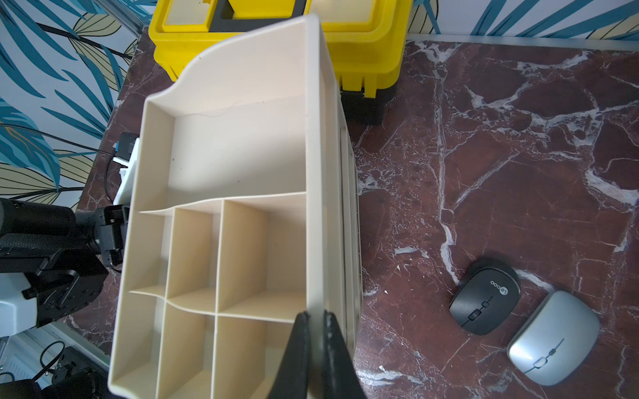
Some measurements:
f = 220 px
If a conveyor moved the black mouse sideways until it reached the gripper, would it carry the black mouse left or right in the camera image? Left
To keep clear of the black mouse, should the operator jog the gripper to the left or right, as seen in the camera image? Left
